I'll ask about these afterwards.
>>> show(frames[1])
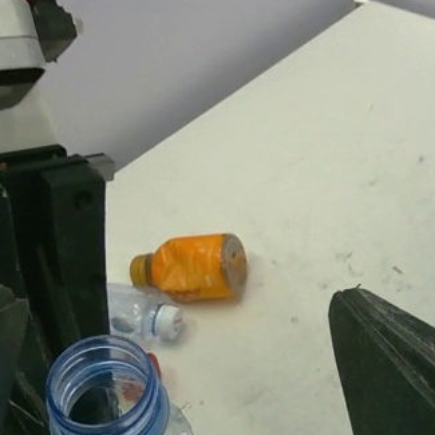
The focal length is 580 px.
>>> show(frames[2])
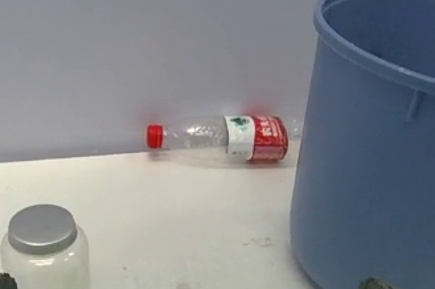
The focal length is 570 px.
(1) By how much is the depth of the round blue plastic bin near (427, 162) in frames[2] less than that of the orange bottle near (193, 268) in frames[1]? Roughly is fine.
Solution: 0.14 m
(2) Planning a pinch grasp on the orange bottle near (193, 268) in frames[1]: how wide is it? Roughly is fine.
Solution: 0.07 m
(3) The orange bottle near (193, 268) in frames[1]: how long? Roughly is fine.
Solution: 0.12 m
